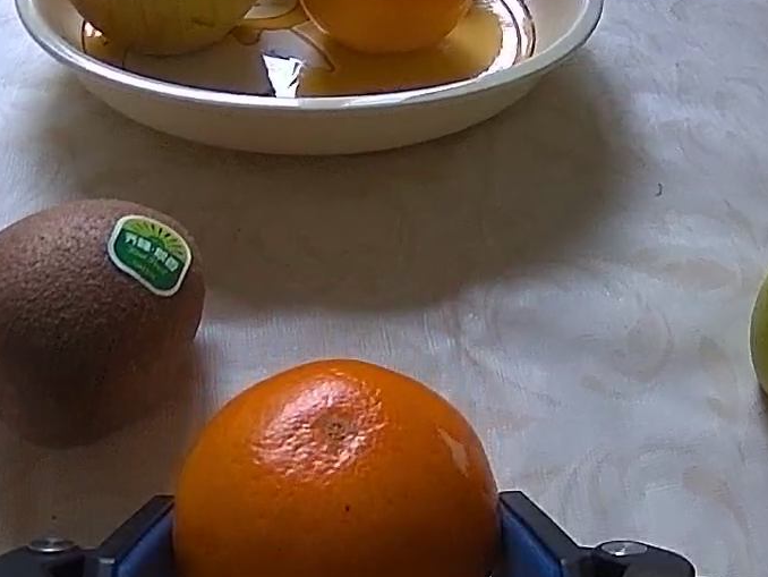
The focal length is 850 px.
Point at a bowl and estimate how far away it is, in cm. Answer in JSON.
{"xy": [307, 108], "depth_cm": 20.1}
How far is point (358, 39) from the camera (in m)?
0.248
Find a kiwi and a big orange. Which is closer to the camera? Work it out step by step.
Kiwi: at (69, 317), depth ≈ 15.6 cm
Big orange: at (335, 516), depth ≈ 11.5 cm
Comparison: 11.5 < 15.6
Closer to the camera: big orange
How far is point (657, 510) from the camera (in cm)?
17.2
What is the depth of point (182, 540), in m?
0.125
